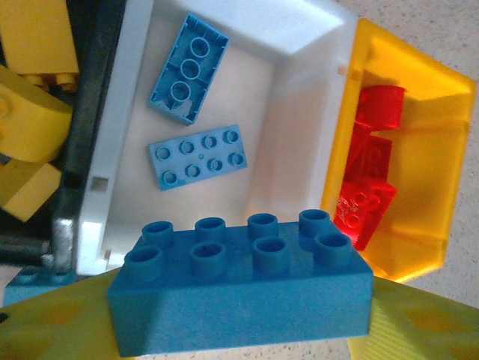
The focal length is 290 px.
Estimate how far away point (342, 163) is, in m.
0.169
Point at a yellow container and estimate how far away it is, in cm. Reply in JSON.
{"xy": [419, 157], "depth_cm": 23.6}
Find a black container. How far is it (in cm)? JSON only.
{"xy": [97, 82], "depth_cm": 12.0}
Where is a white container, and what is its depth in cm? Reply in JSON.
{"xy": [314, 112], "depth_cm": 17.4}
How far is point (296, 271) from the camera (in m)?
0.072
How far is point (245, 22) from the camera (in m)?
0.184
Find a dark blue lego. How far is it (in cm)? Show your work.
Location: (239, 296)
Endpoints: (108, 292), (370, 269)
Span in pixels = sqrt((370 - 108)^2 + (292 - 269)^2) = 263 px
Physical span ≈ 6.3 cm
Depth = focal length * physical span / span in pixels = 290 * 6.3 / 263 = 6.9 cm
